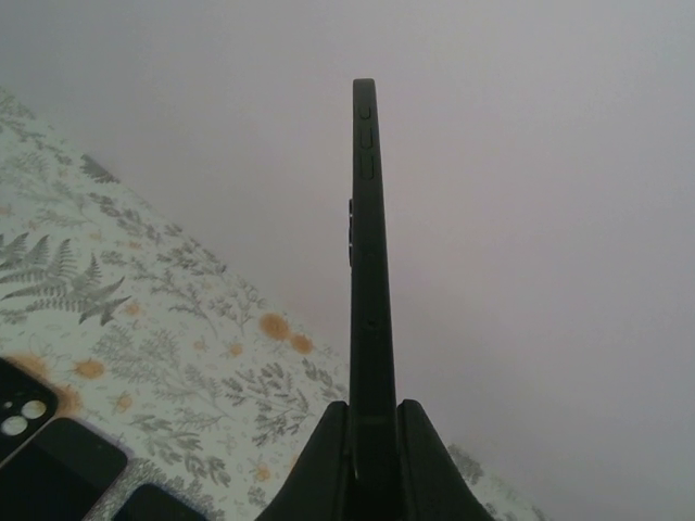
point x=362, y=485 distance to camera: 3 inches
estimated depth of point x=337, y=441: 3 inches
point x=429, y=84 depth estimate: 17 inches
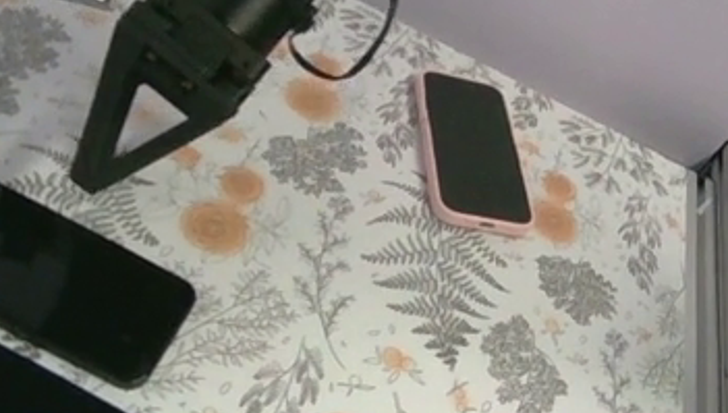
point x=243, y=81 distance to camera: 17 inches
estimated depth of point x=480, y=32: 32 inches
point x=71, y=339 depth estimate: 18 inches
